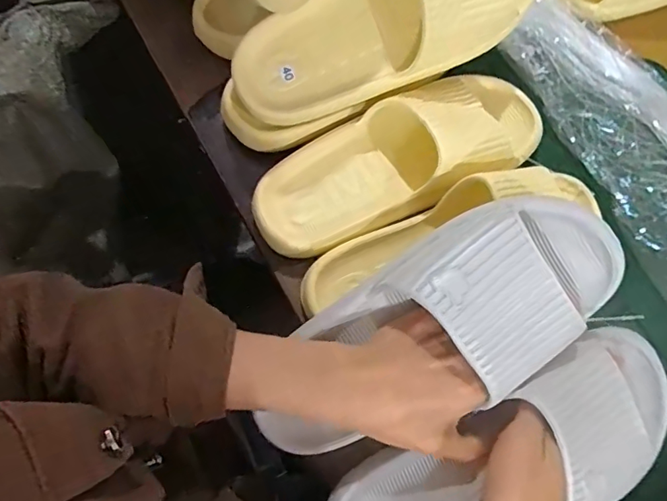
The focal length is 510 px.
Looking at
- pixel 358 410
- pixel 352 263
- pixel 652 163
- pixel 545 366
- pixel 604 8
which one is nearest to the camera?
pixel 358 410

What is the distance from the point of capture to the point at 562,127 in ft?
1.496

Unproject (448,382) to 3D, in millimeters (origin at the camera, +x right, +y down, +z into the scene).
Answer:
(72, 83, 319)

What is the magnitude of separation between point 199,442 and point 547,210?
326 millimetres

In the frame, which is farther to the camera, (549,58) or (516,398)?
(549,58)

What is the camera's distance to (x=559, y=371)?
13.44 inches

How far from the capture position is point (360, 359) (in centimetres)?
32.2

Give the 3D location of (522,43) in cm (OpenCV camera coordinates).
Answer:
(16.7, -18.3, 44.8)

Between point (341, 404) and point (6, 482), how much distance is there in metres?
0.175

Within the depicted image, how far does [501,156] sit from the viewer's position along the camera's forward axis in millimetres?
416

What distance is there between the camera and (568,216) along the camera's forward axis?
0.336 meters

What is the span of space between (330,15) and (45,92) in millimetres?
248

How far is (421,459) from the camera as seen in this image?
356mm

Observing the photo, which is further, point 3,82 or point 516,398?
point 3,82

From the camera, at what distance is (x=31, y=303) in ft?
1.027

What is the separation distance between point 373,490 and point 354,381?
95 mm

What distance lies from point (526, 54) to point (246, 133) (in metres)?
0.257

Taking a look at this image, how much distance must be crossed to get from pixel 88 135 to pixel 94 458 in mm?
328

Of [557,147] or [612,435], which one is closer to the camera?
[612,435]

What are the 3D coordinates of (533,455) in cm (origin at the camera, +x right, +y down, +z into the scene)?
(12.2, 12.5, 30.8)

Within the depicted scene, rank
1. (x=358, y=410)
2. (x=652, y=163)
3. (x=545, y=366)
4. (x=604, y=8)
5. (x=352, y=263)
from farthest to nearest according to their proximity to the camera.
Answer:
(x=604, y=8)
(x=652, y=163)
(x=352, y=263)
(x=545, y=366)
(x=358, y=410)

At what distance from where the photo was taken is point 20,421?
0.817 feet

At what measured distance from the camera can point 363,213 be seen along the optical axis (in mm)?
404
